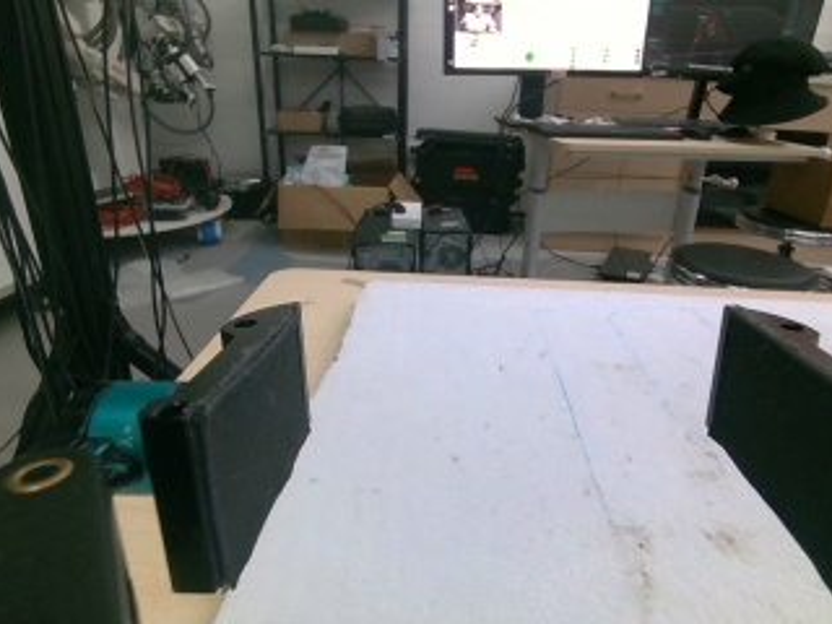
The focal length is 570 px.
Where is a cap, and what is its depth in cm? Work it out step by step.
Pixel: (773, 66)
Endpoints: (773, 40), (773, 123)
Apparent size = 123 - 40 = 83 px
True size ≈ 21.6 cm
Distance = focal length · true size / apparent size = 570 · 21.6 / 83 = 148.3 cm
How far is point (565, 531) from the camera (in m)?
0.219
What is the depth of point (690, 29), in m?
1.759
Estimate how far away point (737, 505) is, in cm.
23.6
